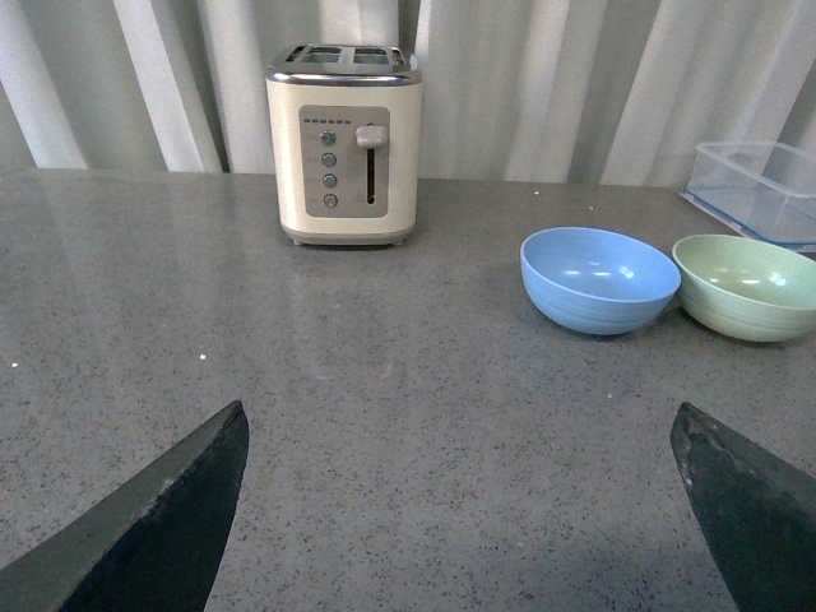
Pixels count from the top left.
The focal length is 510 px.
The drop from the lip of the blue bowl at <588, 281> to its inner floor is 0.044 meters.
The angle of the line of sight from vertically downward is 58°.
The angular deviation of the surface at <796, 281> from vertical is 25°.
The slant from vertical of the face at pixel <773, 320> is 11°.
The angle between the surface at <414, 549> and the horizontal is 0°.
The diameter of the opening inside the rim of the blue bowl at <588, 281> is 0.129 meters.
